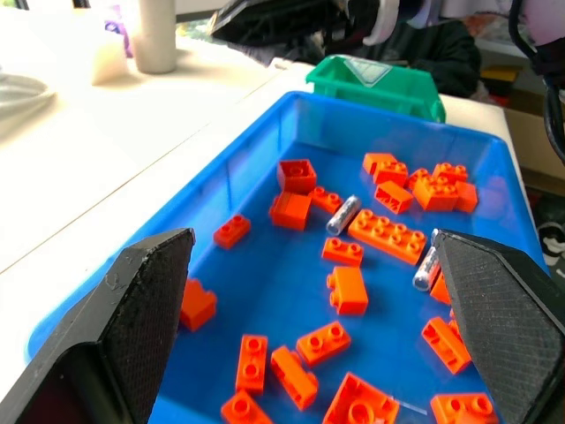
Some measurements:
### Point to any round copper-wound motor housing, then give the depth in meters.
Not visible

### Point to any tray, then give the depth in meters.
282,331, 0.222 m

